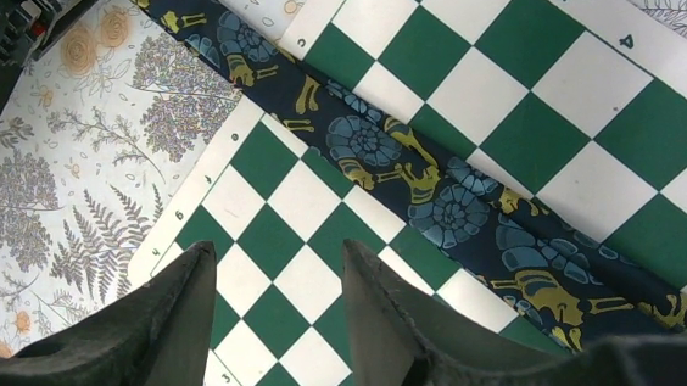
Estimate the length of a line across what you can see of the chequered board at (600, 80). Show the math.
Real span ≈ 9.7 cm
Opposite edges: (528, 196), (642, 14)
Span in pixels = √((642 - 528)² + (196 - 14)²) = 215 px
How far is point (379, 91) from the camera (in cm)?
29.9
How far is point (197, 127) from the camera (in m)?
0.361
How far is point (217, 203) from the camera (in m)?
0.359
